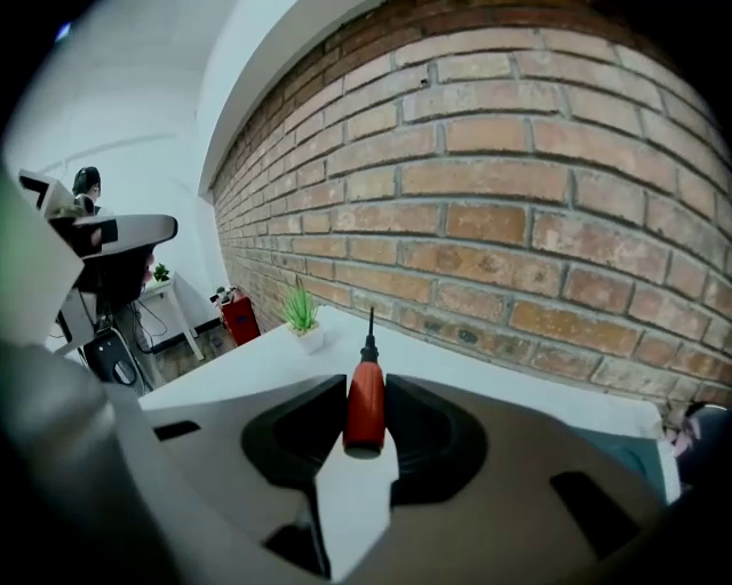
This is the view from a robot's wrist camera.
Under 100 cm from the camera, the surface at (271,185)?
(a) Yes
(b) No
(a) Yes
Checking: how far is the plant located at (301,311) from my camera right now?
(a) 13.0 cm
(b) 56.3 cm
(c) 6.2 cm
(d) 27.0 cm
(d) 27.0 cm
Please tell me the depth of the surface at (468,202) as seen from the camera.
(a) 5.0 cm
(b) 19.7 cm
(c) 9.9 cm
(b) 19.7 cm
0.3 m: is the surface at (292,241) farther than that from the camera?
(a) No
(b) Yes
(b) Yes
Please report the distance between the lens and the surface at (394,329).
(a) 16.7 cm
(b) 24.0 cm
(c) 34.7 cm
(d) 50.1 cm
(c) 34.7 cm
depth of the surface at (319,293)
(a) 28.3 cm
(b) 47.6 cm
(b) 47.6 cm
